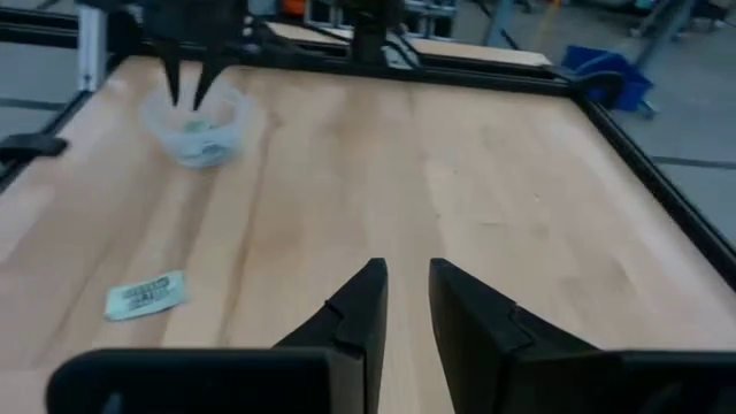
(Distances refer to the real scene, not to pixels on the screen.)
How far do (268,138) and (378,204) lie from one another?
0.16 m

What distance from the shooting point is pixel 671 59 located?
3354mm

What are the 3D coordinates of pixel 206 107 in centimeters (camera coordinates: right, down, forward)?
(-20.4, -12.7, 46.5)

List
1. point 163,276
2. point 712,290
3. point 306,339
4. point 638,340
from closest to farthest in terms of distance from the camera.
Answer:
1. point 306,339
2. point 163,276
3. point 638,340
4. point 712,290

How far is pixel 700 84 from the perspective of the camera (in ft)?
9.91

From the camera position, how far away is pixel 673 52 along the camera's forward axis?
11.539 ft

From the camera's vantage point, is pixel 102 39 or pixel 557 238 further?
pixel 102 39

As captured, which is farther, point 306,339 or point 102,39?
point 102,39

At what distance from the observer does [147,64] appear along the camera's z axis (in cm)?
53.3

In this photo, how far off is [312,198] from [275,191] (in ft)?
0.13

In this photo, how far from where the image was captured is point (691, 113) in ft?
8.59

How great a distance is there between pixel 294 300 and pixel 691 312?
1.224ft

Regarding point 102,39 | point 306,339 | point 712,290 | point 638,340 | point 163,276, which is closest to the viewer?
point 306,339

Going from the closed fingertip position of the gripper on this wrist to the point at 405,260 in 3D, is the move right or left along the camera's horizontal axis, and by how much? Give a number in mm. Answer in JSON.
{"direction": "right", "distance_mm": 23}

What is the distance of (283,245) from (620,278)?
333mm

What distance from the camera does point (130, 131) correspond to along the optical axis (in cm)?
42.6

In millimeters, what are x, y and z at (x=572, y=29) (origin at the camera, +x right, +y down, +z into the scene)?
(1733, -1534, 3158)

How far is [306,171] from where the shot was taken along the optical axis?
41.8cm

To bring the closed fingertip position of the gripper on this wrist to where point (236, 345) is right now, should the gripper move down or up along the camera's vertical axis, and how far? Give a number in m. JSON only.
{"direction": "down", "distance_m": 0.083}

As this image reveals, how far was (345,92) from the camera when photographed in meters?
0.55

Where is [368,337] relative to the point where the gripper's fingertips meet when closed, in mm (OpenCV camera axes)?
(-11, 3, -46)

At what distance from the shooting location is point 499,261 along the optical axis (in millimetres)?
365

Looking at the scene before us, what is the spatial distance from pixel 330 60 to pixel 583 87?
0.43 metres

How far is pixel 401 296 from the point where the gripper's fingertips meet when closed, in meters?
0.22

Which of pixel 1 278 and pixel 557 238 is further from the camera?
pixel 557 238

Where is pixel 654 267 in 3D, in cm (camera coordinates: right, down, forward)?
(30.0, 6.2, 38.8)

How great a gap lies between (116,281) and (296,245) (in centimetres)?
14.5
